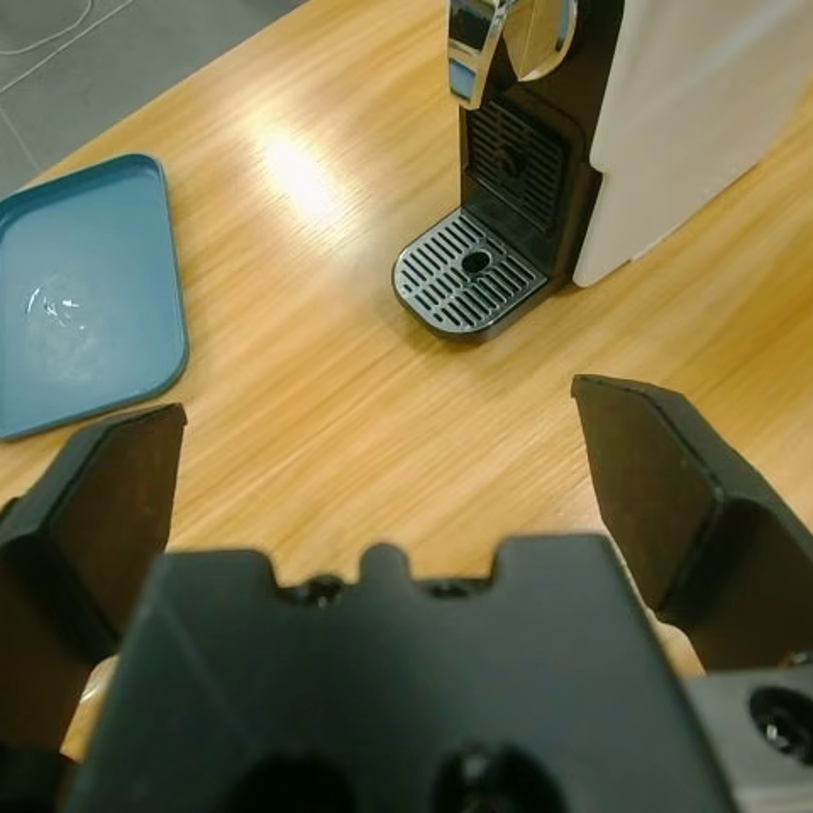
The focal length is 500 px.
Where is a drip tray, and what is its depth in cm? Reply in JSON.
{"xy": [459, 278], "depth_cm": 32.0}
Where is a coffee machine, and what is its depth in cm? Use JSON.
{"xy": [613, 114], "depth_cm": 20.4}
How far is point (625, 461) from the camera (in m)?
0.098
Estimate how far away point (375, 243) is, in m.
0.372
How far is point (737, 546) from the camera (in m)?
0.074
